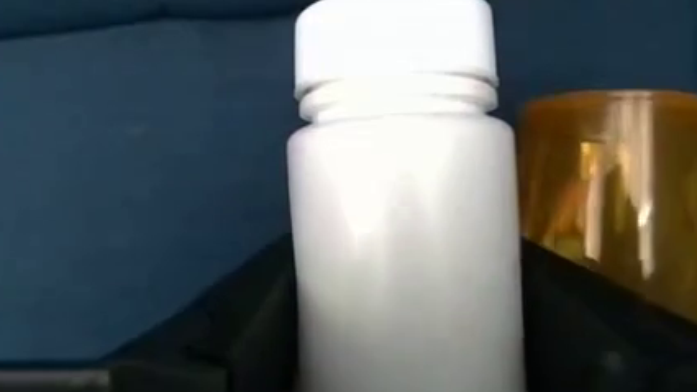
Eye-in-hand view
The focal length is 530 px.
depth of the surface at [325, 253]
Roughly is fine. 8cm
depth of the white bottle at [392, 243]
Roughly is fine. 8cm
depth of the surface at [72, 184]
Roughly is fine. 14cm
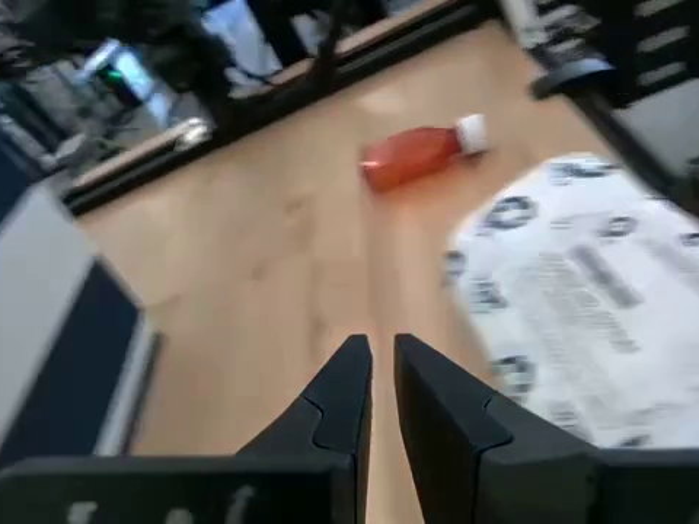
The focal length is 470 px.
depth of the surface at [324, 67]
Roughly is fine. 62cm
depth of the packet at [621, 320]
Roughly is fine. 20cm
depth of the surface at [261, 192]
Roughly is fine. 54cm
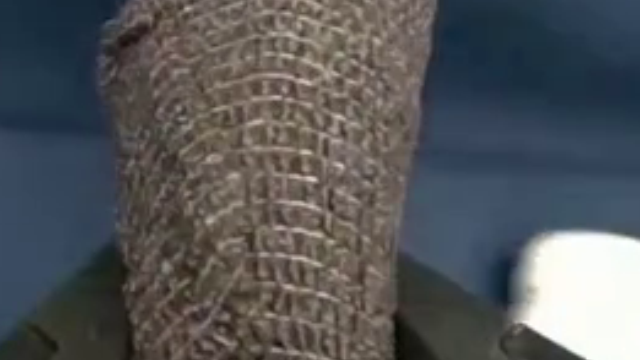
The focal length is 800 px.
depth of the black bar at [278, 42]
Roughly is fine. 8cm
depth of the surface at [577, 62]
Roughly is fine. 22cm
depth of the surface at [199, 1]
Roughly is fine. 8cm
